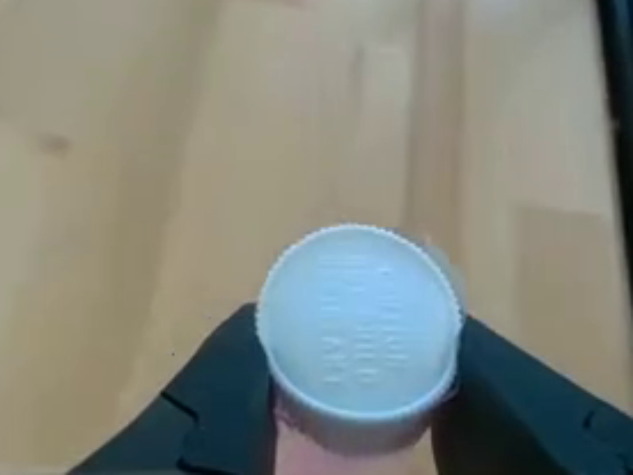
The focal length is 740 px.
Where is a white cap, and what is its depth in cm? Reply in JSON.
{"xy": [358, 301], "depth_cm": 9.5}
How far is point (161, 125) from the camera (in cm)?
31.7
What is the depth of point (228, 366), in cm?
8.6
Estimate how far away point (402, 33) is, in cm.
36.3
